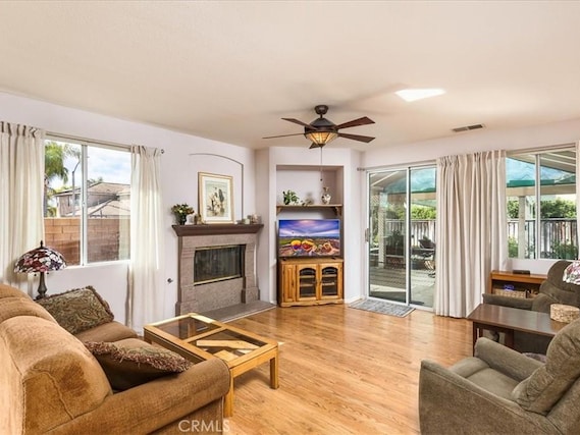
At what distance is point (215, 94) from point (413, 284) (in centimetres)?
425

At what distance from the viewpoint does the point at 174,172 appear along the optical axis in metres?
4.56

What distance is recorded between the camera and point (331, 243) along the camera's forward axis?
5.55 meters

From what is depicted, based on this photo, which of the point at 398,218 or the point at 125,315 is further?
the point at 398,218

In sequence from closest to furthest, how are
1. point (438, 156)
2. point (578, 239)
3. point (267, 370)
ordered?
point (267, 370), point (578, 239), point (438, 156)

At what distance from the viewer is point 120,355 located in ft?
5.02

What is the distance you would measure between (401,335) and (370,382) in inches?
51.3

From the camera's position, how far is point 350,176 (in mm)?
5598

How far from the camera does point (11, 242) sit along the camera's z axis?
3099 millimetres

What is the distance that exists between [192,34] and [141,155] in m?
2.38

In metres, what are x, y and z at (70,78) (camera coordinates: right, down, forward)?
(-1.89, -1.19, 2.78)

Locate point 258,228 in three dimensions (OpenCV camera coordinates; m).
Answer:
(-0.55, 0.19, 5.54)

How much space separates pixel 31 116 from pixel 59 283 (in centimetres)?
175

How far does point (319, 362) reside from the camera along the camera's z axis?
3221 millimetres

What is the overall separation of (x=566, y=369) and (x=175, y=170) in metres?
4.47

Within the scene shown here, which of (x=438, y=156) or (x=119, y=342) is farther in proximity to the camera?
(x=438, y=156)

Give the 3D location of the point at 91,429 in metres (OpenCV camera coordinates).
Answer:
(-0.79, 0.84, 1.27)

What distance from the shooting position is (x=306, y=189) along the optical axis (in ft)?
19.5

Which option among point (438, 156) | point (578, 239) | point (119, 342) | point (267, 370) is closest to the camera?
point (119, 342)

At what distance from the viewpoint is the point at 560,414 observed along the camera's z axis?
143 cm

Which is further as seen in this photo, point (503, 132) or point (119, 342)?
point (503, 132)

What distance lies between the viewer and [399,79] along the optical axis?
277 cm

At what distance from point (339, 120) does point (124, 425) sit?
3.51 metres
